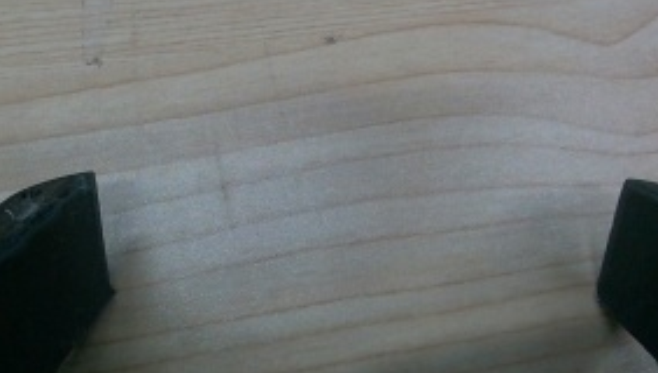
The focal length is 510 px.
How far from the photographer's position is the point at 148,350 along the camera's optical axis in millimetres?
90

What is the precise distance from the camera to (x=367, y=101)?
0.11m

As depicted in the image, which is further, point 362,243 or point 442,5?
point 442,5

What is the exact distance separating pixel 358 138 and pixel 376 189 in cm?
1.2

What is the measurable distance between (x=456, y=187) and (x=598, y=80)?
4.5 cm

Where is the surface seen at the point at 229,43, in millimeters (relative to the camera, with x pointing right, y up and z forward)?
(-23, 34, 118)

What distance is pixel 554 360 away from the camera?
93mm

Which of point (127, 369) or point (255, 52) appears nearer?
point (127, 369)

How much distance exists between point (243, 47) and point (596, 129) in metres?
0.08

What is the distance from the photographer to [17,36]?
116 mm

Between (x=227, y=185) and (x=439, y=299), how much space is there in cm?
4.7

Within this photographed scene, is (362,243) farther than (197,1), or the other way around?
(197,1)

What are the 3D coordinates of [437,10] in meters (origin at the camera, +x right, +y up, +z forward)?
(0.026, 0.043, 0.124)

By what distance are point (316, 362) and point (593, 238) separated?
0.196 ft

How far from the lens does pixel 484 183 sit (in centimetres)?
10.6

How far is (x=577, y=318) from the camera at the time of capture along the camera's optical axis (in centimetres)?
9.6

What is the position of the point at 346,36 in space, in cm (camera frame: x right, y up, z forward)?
(0.4, 3.6, 12.0)

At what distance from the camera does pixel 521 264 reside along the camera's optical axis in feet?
0.33

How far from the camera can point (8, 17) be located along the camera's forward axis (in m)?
0.12

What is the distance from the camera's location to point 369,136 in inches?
4.31
